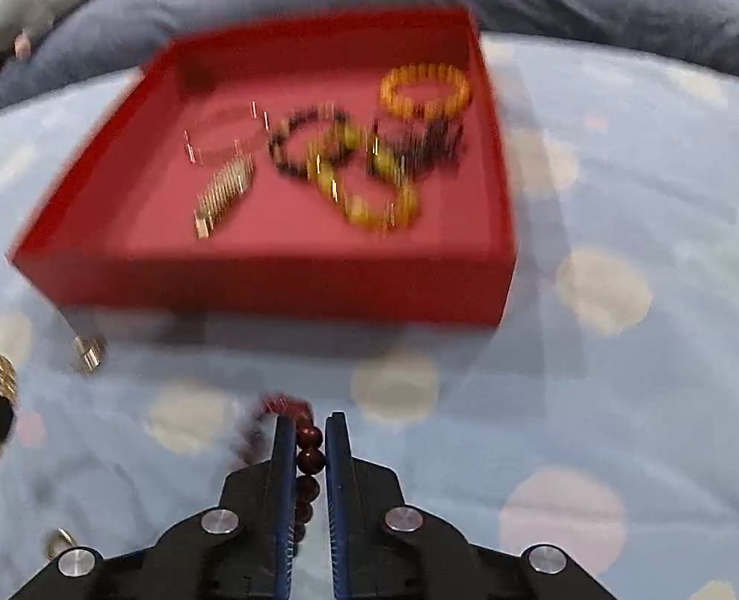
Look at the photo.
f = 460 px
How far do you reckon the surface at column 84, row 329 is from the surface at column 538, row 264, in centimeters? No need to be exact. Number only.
23
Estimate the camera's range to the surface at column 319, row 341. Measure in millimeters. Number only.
196
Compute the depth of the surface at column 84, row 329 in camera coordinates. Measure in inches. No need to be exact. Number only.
8
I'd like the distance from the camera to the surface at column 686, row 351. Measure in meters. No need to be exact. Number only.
0.17
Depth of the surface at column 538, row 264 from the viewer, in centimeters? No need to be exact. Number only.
21
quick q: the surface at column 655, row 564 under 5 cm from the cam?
No
